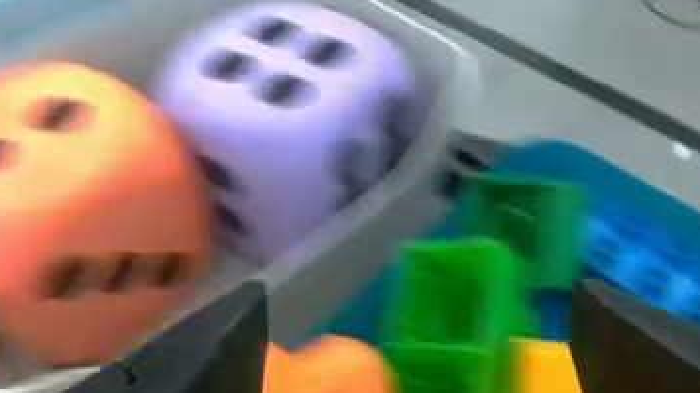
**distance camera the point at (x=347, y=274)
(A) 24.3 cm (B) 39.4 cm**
A

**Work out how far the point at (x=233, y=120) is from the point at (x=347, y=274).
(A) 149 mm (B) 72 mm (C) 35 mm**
B

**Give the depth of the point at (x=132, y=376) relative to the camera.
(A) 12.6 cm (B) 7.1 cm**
B

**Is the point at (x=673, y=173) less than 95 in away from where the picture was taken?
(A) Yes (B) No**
A

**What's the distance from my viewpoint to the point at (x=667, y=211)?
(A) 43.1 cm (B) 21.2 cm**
B

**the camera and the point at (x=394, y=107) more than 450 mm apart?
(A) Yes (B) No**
B

